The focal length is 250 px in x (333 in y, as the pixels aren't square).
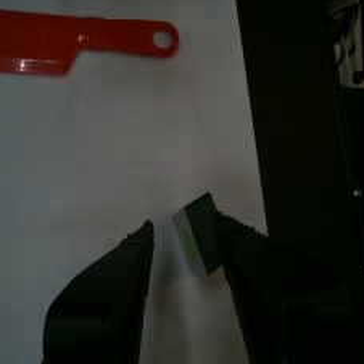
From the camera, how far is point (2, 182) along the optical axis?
6.97 inches

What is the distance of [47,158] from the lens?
186 millimetres

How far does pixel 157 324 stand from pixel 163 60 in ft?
0.534

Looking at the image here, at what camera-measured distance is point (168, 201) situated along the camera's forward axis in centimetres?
20.2

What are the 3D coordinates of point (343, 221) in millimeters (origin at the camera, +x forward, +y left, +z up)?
(237, -153, -28)

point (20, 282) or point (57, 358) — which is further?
point (20, 282)

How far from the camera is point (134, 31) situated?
0.711ft

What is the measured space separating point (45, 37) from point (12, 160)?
7.8 centimetres

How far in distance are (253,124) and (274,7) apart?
0.337 ft

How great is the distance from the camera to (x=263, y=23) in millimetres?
252

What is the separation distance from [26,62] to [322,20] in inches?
11.32

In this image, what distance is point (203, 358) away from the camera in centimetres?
18.9

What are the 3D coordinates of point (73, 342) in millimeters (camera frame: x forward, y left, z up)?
(68, 30, -33)

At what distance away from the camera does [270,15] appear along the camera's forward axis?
256mm

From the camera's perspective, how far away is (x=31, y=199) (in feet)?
0.589

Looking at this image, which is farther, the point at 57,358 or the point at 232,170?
the point at 232,170

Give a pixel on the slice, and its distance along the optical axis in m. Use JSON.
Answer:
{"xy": [197, 235], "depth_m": 0.164}

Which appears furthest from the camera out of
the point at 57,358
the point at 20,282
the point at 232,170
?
the point at 232,170
